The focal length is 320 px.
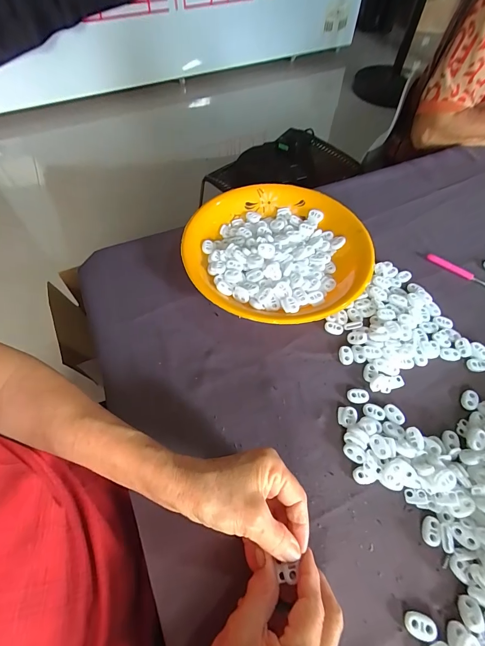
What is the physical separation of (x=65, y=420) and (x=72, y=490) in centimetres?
6.8

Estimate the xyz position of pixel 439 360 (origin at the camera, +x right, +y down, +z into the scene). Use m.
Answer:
(0.230, 0.043, 0.375)

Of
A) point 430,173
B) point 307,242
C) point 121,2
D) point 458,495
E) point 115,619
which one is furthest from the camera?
point 121,2

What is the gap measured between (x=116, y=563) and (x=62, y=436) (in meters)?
0.117

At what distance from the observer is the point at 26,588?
0.203 meters

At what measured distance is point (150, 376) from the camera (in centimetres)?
35.8

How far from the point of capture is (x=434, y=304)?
1.350ft

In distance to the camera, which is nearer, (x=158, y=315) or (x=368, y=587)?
(x=368, y=587)

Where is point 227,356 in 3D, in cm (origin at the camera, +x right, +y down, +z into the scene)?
(-1.8, 3.9, 37.2)

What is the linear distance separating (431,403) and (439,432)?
1.23 inches

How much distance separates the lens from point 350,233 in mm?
447

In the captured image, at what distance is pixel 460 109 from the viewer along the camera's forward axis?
609 millimetres

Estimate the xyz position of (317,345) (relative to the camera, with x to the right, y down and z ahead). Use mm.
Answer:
(90, 27, 383)

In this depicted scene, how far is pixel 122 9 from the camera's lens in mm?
1776

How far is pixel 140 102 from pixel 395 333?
2.161 metres

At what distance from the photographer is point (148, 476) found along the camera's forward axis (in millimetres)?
238

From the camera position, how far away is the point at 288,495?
254mm

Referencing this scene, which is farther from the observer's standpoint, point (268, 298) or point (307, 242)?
point (307, 242)

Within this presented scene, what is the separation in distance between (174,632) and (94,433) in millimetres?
164

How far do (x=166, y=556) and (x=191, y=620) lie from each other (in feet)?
0.156

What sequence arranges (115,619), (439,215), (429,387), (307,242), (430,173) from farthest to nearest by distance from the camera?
(430,173) → (439,215) → (307,242) → (429,387) → (115,619)

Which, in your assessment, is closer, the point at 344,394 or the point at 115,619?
the point at 115,619

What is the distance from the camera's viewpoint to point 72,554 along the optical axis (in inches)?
9.85
